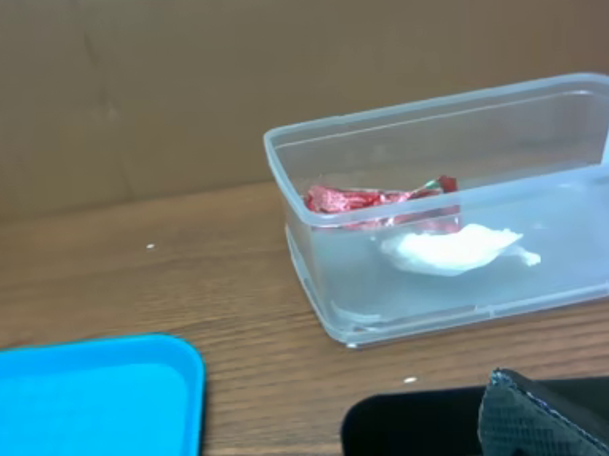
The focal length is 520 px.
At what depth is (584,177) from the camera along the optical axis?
1.106 feet

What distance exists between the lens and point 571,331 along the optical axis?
0.366 meters

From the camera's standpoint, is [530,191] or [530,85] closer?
[530,191]

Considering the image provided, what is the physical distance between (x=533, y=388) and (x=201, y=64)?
0.529 meters

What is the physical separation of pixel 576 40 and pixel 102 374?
0.582 metres

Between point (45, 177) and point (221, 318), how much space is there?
1.123 ft

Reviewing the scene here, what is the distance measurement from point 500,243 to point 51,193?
0.510 m

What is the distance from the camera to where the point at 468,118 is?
0.505 meters

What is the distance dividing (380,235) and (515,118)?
0.868ft

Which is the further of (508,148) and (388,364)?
(508,148)

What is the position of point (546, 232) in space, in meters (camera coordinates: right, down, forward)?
(0.155, 0.003, 0.359)

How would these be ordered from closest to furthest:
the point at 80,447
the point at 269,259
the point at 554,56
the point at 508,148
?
the point at 80,447
the point at 269,259
the point at 508,148
the point at 554,56

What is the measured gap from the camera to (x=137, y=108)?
22.33 inches

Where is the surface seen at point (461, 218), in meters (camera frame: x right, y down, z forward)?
(0.096, -0.006, 0.335)

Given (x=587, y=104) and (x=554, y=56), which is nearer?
(x=587, y=104)

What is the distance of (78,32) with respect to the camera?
517 mm

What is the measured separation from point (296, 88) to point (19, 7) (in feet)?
1.015

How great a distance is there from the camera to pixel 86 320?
1.373 feet

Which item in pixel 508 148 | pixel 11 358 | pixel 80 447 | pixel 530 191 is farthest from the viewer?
pixel 508 148

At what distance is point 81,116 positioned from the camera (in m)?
0.563

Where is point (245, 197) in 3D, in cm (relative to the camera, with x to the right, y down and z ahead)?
(-7.0, -3.5, 59.9)

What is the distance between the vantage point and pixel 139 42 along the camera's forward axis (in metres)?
0.531

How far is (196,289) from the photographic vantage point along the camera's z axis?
445 mm
